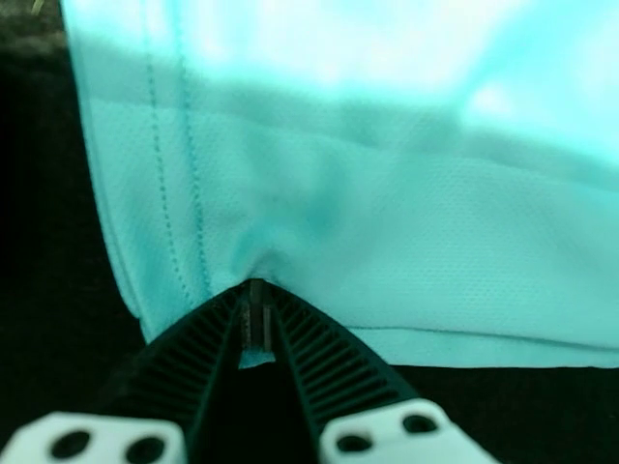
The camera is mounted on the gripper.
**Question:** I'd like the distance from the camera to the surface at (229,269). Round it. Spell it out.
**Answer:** Twelve centimetres

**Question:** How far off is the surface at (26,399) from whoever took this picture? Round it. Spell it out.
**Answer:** Fourteen centimetres

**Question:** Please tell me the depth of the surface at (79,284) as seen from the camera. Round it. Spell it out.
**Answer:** Thirteen centimetres

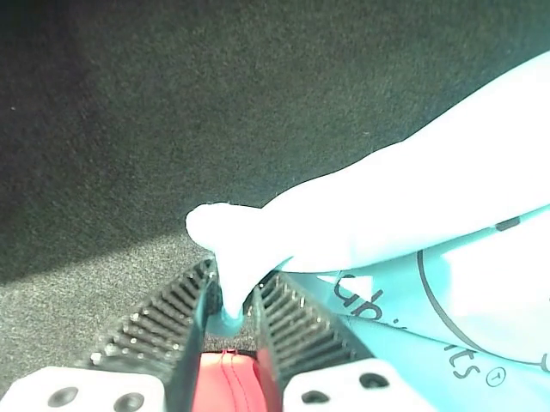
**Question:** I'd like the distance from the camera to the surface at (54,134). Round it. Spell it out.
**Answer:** Twenty centimetres

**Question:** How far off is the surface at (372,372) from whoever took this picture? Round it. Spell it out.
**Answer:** Eight centimetres

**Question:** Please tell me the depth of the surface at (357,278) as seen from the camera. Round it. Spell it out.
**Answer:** Fourteen centimetres

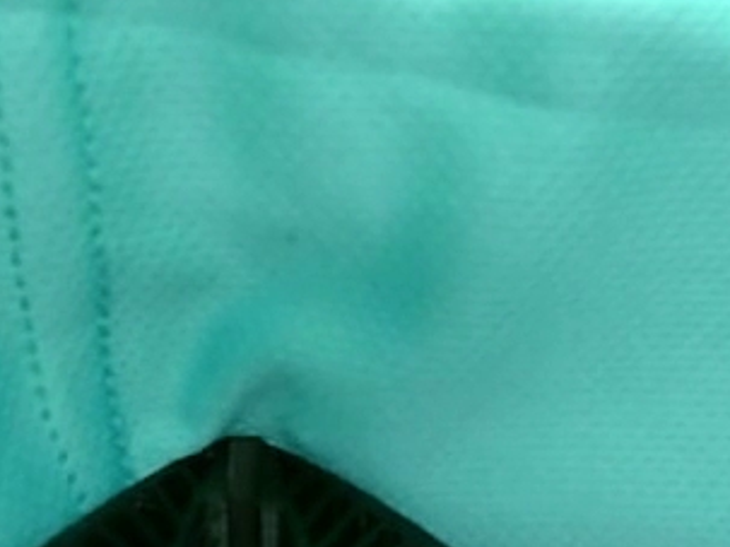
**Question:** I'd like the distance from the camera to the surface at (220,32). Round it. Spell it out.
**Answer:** Eleven centimetres

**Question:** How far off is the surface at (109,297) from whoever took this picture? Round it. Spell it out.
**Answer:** Twelve centimetres

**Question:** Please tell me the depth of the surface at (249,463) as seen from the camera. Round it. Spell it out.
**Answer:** Twelve centimetres

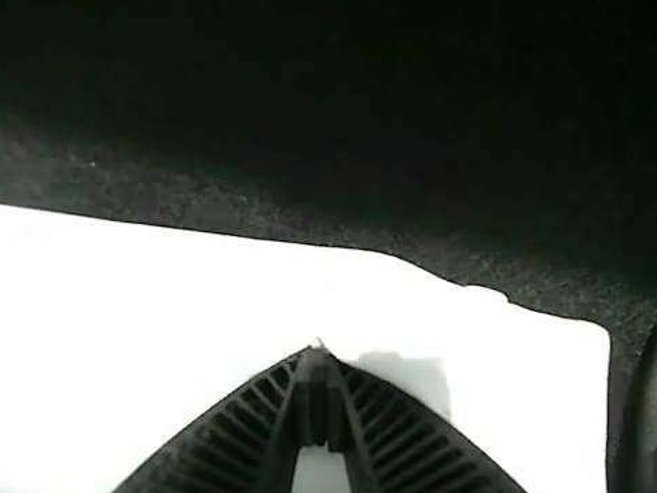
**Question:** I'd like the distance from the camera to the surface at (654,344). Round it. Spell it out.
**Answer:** Thirteen centimetres

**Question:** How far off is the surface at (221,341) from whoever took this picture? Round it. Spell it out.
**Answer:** Thirteen centimetres

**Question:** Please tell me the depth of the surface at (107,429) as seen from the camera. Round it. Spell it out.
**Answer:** Fourteen centimetres

